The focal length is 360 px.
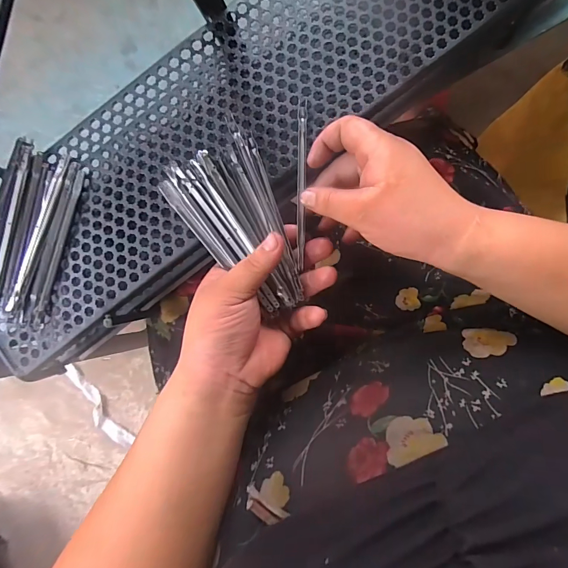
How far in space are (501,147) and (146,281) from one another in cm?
61.6

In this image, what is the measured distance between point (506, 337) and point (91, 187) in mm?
356

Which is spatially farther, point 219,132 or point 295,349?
point 295,349

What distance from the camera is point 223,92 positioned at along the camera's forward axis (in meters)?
0.294

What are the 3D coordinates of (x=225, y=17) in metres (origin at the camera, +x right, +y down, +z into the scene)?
(-0.047, -0.219, 0.289)

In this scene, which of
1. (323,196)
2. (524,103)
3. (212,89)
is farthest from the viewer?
(524,103)

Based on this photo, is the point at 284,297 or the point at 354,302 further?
the point at 354,302

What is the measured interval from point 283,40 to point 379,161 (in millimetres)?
144

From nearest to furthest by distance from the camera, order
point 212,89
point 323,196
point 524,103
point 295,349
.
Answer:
point 323,196 < point 212,89 < point 295,349 < point 524,103

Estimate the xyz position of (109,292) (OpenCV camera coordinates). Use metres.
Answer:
(-0.140, 0.005, 0.323)

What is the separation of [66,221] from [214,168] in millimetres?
137

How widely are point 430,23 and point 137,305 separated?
13.79 inches

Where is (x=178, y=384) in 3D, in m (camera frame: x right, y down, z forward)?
(-0.073, 0.070, 0.281)

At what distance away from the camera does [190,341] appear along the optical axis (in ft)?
0.912

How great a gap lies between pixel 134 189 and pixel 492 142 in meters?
0.602

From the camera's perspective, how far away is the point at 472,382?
9.86 inches

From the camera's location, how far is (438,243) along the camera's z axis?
8.81 inches

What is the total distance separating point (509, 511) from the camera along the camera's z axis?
159mm

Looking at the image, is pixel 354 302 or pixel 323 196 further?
pixel 354 302

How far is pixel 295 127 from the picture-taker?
285 millimetres

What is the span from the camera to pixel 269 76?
0.285 meters

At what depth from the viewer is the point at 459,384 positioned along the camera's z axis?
25.4 cm

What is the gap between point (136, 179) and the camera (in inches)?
12.29
